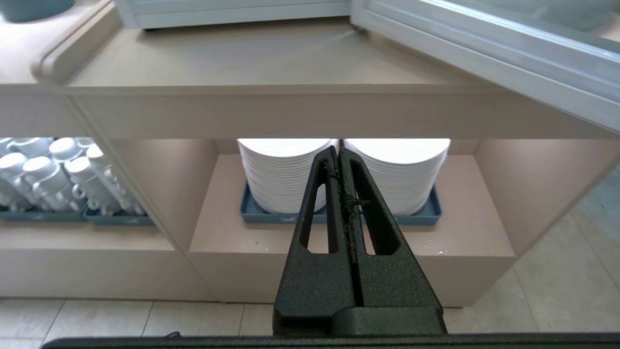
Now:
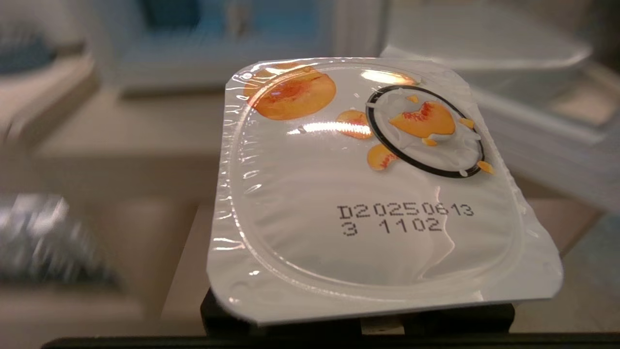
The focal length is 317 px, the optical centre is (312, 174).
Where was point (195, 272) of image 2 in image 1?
[219, 212]
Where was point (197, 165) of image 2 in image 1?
[218, 99]
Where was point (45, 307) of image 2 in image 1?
[88, 238]
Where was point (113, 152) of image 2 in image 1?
[139, 86]
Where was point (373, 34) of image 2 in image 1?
out of view
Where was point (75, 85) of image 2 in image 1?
[99, 21]
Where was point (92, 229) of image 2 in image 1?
[123, 164]
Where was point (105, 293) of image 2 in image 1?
[138, 228]
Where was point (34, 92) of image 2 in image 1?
[61, 29]
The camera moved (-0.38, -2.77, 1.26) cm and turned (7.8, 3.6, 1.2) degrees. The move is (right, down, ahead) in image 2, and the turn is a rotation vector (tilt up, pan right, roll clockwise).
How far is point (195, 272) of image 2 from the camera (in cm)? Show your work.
Match in image 1: (219, 212)
Lens distortion: small
Corrected for the turn = (219, 212) rotated by (-7.8, -3.6, -1.2) degrees = (195, 260)
Disparity in y = 260 − 272 = -12 px
Pixels from centre = 260 − 174 = 86 px
Depth = (focal length × move down − pixels from centre × move ahead) / disparity = (317 × (-2.77) − 86 × 1.26) / (-12) = (-878.09 − 108.36) / (-12) = -986.45 / (-12) = 82.2 cm
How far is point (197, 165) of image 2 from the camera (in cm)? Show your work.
Match in image 1: (218, 99)
Lens distortion: small
Corrected for the turn = (218, 99) rotated by (-7.8, -3.6, -1.2) degrees = (197, 145)
Disparity in y = 145 − 165 = -20 px
Pixels from centre = 145 − 174 = -29 px
Depth = (focal length × move down − pixels from centre × move ahead) / disparity = (317 × (-2.77) − (-29) × 1.26) / (-20) = (-878.09 − (-36.54)) / (-20) = -841.55 / (-20) = 42.1 cm
